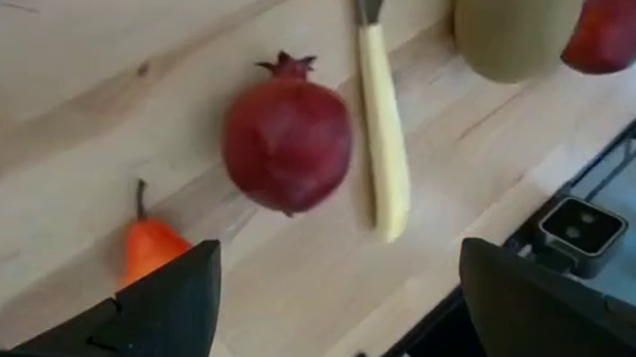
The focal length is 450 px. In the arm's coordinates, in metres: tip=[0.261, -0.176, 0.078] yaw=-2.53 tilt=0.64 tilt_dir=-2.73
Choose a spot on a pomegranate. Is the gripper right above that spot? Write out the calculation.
Pomegranate: pixel (286, 125)
Where the gripper would land: (239, 180)
Error right in the picture ≈ 0.013 m
Error up in the picture ≈ 0.017 m
Picture right, in the arm's axes = (cos(yaw), sin(yaw)) = (cos(-2.53), sin(-2.53)) = (-0.819, -0.574)
Picture up, in the arm's axes = (-sin(yaw), cos(yaw)) = (0.574, -0.819)
Move = error right × picture right + error up × picture up = 0.013 × (-0.819, -0.574) + 0.017 × (0.574, -0.819) = (-0.001, -0.021) m
Goal = tip + move = (0.261, -0.176) + (-0.001, -0.021) = (0.260, -0.197) m
Length of the move = √((-0.001)² + (-0.021)²) = 0.021 m
Lined up (within 0.02 m)? 0.021 ≥ 0.02, so no
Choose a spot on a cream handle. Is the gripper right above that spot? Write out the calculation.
Cream handle: pixel (384, 122)
Where the gripper would land: (239, 180)
Error right in the picture ≈ 0.082 m
Error up in the picture ≈ -0.003 m
Picture right, in the arm's axes = (cos(yaw), sin(yaw)) = (cos(-2.53), sin(-2.53)) = (-0.819, -0.574)
Picture up, in the arm's axes = (-sin(yaw), cos(yaw)) = (0.574, -0.819)
Move = error right × picture right + error up × picture up = 0.082 × (-0.819, -0.574) + (-0.003) × (0.574, -0.819) = (-0.069, -0.045) m
Goal = tip + move = (0.261, -0.176) + (-0.069, -0.045) = (0.192, -0.221) m
Length of the move = √((-0.069)² + (-0.045)²) = 0.082 m
Lined up (within 0.02 m)? 0.082 ≥ 0.02, so no
